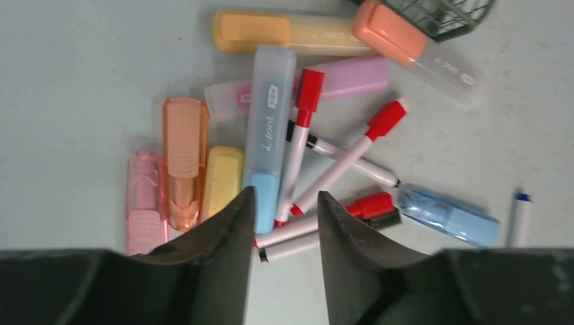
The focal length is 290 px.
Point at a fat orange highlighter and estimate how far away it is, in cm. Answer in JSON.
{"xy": [186, 114], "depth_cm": 17.6}
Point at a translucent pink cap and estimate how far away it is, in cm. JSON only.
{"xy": [146, 223], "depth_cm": 18.3}
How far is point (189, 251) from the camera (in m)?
0.075
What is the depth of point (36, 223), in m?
0.181
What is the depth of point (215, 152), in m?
0.181
